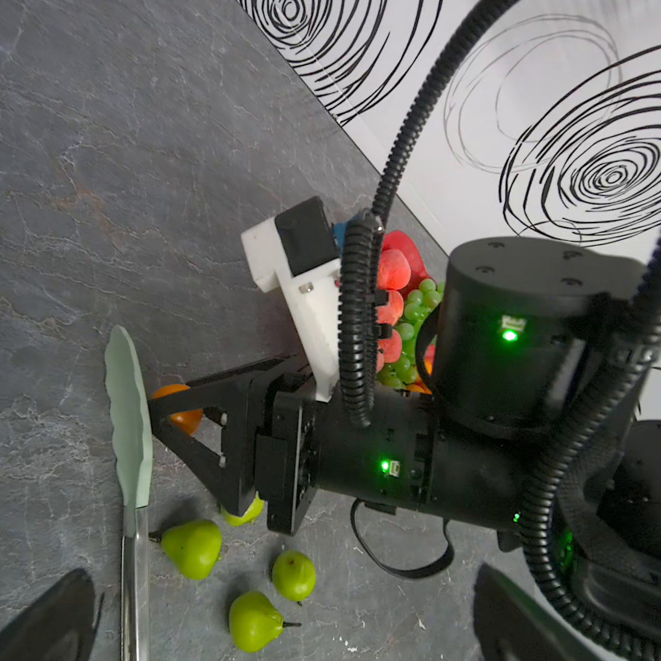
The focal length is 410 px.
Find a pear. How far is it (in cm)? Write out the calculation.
Pixel: (190, 543)
Endpoints: (180, 525), (213, 567)
Size in pixels = √((213 − 180)² + (567 − 525)²) = 53 px
True size ≈ 2.9 cm
Depth = focal length × true size ÷ size in pixels = 410 × 2.9 ÷ 53 = 22.4 cm
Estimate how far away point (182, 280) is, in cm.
29.6
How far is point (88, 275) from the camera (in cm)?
24.7
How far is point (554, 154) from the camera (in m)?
0.57
